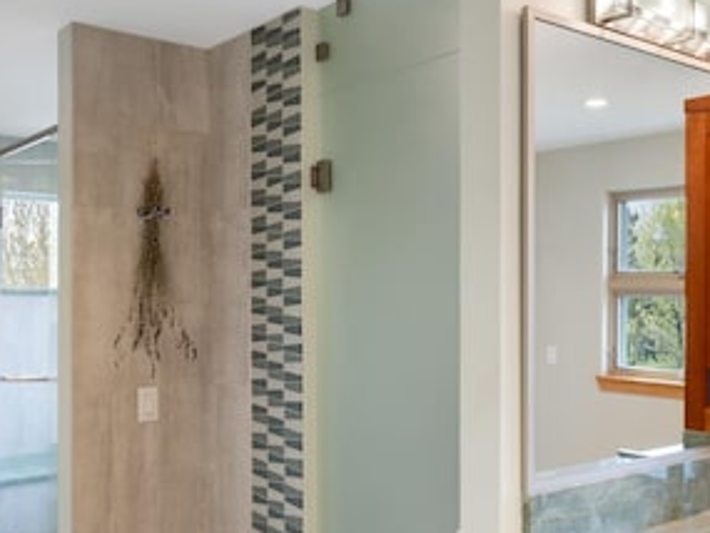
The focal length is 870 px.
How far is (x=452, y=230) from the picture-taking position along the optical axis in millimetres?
2343

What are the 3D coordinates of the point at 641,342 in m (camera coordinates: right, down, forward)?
(0.79, 0.21, 2.39)

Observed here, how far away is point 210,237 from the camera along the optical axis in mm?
3240

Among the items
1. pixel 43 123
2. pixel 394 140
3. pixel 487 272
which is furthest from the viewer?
pixel 43 123

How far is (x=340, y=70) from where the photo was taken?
107 inches

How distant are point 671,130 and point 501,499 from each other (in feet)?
3.92

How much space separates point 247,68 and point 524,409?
1.66 metres

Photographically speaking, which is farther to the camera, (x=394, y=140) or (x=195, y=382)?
(x=195, y=382)

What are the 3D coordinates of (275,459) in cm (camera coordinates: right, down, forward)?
(-26, 65, 290)

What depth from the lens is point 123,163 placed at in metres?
3.06

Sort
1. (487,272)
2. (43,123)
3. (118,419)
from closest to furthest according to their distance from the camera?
1. (487,272)
2. (118,419)
3. (43,123)

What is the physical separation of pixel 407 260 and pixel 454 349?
0.31m

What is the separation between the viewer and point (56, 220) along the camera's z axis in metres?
3.22

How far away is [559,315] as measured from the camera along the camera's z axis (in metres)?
2.11

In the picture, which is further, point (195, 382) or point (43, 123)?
point (43, 123)

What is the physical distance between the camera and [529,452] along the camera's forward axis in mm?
2019

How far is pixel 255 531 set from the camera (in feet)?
9.81

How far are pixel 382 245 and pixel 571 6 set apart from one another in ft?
2.75

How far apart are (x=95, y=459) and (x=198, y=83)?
4.58 ft

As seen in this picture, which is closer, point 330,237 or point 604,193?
point 604,193

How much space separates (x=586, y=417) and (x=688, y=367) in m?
0.51

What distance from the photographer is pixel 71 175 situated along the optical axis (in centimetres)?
296

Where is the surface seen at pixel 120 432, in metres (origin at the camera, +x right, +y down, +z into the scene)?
(-0.81, 0.58, 3.04)
